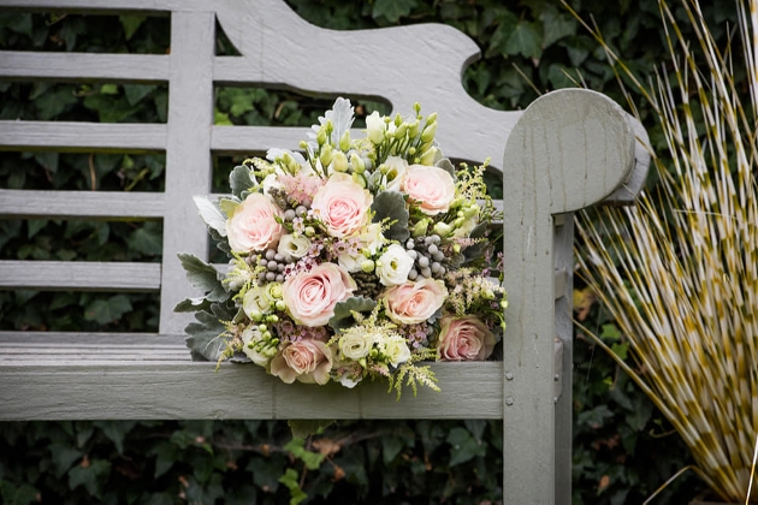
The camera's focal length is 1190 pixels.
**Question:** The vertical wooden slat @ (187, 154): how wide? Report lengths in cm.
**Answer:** 5.3 cm.

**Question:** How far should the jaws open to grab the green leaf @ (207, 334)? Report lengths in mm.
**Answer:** 40 mm.

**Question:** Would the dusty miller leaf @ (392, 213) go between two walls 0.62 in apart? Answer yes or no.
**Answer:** No.

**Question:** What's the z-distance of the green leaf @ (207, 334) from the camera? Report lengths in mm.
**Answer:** 1171 mm.

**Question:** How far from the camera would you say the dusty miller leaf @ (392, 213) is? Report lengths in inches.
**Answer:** 44.2 in.

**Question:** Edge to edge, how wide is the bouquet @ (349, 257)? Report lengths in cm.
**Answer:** 31.4 cm.

